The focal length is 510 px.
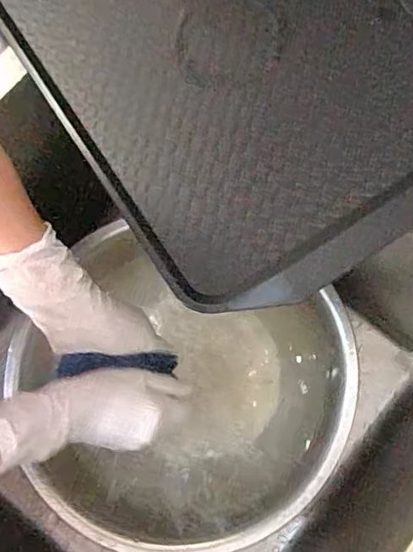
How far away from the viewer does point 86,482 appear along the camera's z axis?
559 mm

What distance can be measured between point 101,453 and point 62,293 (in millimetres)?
224

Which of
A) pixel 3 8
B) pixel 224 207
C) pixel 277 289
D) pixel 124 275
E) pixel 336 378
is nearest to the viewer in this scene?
pixel 277 289

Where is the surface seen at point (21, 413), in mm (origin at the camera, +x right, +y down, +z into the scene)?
(-143, 110, 428)

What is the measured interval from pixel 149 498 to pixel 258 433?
134 mm

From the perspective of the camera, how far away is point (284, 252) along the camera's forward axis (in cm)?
38.5

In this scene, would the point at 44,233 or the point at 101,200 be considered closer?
the point at 44,233

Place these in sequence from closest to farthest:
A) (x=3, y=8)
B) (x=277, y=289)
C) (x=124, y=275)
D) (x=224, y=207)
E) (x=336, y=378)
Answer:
(x=277, y=289) → (x=224, y=207) → (x=3, y=8) → (x=336, y=378) → (x=124, y=275)

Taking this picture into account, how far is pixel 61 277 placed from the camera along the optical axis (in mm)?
439

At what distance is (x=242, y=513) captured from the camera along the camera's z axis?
0.53 m

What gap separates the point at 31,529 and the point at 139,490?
15.0 cm

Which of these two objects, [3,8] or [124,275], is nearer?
[3,8]

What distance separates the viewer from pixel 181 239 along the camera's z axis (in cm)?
40.0

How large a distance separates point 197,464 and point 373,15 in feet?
1.56

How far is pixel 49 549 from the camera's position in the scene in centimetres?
60.3

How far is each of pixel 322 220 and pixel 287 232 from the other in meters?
0.03

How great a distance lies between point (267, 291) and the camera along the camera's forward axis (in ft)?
1.17

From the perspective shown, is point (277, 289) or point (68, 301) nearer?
point (277, 289)

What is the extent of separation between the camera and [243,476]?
1.809 ft

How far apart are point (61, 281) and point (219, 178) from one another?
155mm

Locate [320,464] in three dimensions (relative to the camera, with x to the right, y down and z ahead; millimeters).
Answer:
(123, 201, 530)

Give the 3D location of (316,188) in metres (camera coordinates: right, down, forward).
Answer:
(0.087, -0.067, 0.392)

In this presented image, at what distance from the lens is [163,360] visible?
19.96 inches
